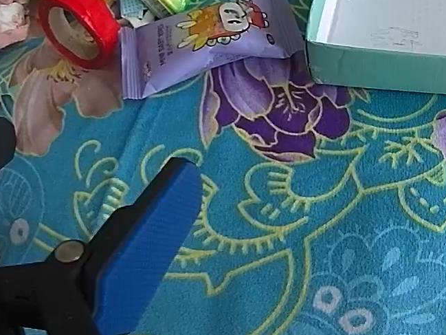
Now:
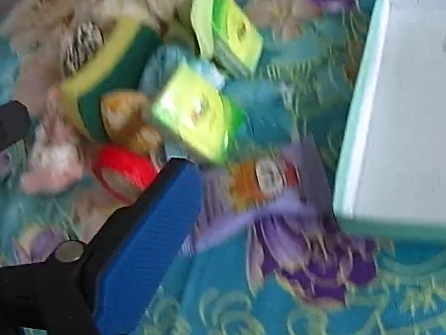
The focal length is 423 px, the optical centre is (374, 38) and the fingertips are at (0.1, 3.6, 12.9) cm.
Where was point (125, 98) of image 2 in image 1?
out of view
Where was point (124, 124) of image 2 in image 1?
out of view
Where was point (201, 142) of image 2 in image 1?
out of view
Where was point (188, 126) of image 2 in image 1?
out of view
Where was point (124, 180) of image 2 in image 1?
[72, 26]
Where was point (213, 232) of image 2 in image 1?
[165, 73]
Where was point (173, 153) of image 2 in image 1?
[130, 5]
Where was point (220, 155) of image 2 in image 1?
[180, 4]
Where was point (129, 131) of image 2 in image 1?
out of view
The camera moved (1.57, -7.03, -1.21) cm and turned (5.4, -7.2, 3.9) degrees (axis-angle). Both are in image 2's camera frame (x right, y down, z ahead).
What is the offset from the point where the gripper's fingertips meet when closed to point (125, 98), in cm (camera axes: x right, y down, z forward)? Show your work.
In image 1: out of view, so can't triangulate
Depth by eye ≈ 25.4 cm
Right of the camera ≈ -17.2 cm
Down from the camera ≈ 4.1 cm
Offset = (right, down, depth) − fingertips = (-17.2, 4.1, 25.4) − (0.1, 3.6, 12.9) = (-17.3, 0.5, 12.5) cm
Would the fingertips close on that exact spot? no
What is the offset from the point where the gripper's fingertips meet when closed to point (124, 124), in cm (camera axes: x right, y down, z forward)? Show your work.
In image 1: out of view, so can't triangulate
Depth by eye ≈ 25.7 cm
Right of the camera ≈ -17.6 cm
Down from the camera ≈ 6.0 cm
Offset = (right, down, depth) − fingertips = (-17.6, 6.0, 25.7) − (0.1, 3.6, 12.9) = (-17.7, 2.4, 12.8) cm
Would the fingertips close on that exact spot? no
